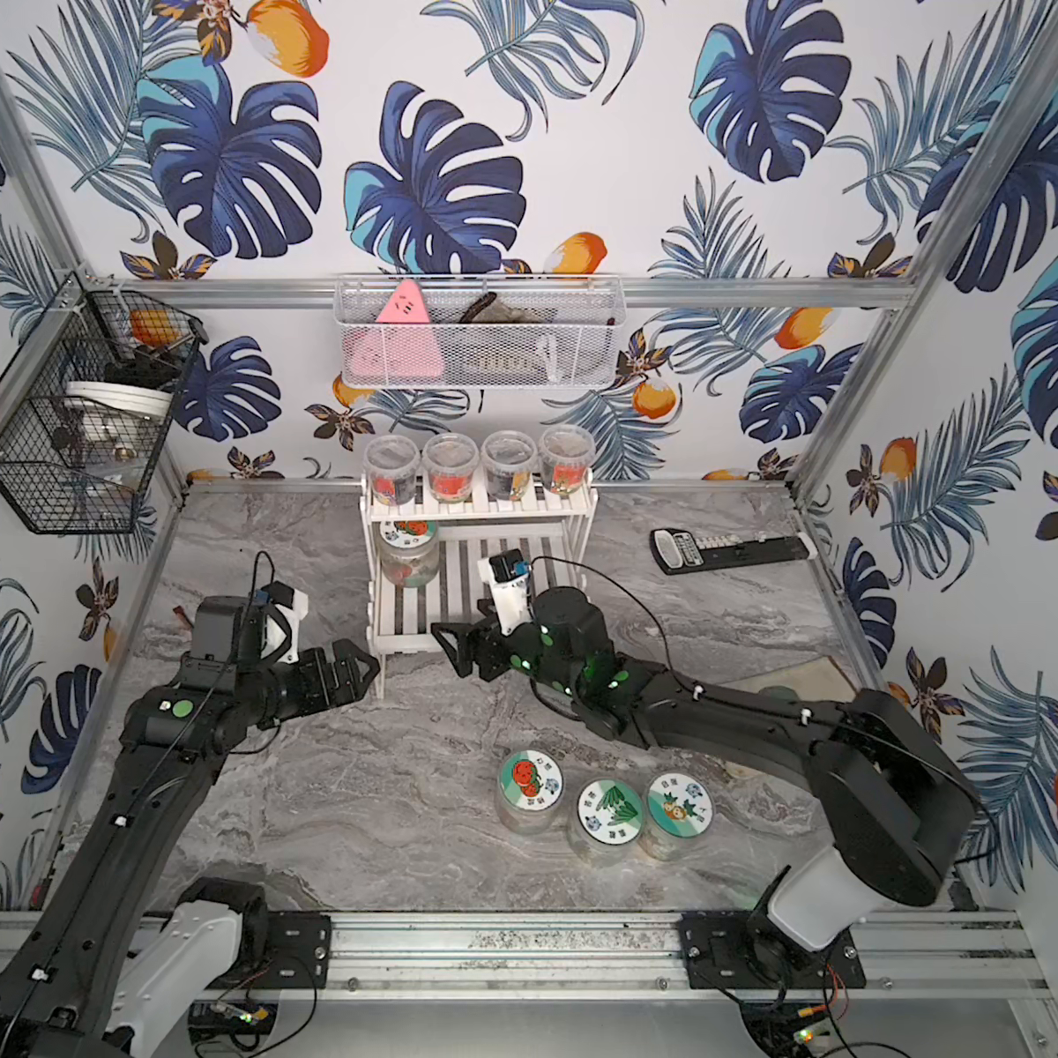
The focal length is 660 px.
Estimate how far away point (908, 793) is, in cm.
48.4
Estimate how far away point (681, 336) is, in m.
1.04
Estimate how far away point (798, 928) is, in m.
0.63
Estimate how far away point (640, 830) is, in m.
0.78
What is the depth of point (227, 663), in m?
0.58
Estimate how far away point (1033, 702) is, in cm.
76.4
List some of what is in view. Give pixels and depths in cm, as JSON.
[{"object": "clear seed container dark seeds", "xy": [510, 457], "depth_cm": 80.1}, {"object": "clear seed container front", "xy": [450, 461], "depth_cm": 79.5}, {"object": "white bowl in basket", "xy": [134, 399], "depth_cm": 81.3}, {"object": "jar with green tree lid", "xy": [605, 828], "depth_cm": 77.2}, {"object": "jar with pineapple lid", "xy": [681, 808], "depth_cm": 78.5}, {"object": "aluminium mounting rail", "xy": [383, 957], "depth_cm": 77.2}]
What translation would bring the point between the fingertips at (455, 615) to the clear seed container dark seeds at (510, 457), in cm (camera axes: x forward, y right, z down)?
-4.1, 6.8, -19.7
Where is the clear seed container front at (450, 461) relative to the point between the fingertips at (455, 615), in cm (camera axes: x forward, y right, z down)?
-4.6, -0.5, -19.0
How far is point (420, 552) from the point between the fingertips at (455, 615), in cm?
10.1
